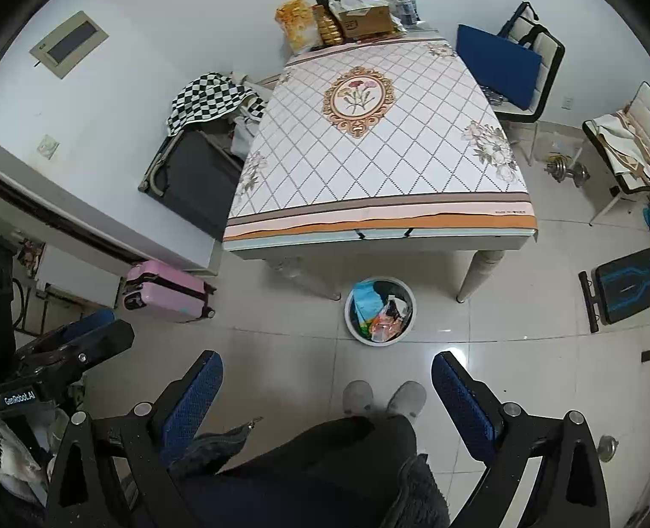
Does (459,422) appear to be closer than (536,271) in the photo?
Yes

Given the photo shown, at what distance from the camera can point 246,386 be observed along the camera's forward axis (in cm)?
119.0

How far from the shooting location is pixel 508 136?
1178mm

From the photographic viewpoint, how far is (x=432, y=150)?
1.614 feet

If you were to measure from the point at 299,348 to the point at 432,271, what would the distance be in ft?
2.31

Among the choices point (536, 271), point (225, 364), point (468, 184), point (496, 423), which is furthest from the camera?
point (225, 364)

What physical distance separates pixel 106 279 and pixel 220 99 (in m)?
1.88

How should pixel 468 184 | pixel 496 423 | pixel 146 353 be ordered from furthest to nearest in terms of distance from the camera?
pixel 146 353 > pixel 468 184 > pixel 496 423

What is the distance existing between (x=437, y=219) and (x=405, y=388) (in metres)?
0.78

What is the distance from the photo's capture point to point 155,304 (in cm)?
105.9

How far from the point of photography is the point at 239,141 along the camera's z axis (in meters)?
1.22

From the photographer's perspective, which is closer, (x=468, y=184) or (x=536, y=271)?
(x=468, y=184)

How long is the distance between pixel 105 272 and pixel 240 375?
1734 mm

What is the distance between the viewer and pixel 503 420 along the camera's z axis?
0.06 metres

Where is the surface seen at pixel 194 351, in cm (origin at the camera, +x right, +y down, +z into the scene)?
(-78.5, 51.9, 137.4)

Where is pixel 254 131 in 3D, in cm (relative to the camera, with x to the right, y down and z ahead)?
(-34.5, -65.8, 114.3)

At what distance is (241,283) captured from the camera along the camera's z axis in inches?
56.15

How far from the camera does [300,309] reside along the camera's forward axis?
1.25 m

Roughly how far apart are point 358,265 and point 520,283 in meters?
0.78

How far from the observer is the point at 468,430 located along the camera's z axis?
73 mm

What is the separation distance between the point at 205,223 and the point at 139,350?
1179 millimetres

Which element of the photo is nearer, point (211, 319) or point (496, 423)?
point (496, 423)

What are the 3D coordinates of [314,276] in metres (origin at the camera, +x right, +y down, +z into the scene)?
(-0.036, 0.042, 0.914)
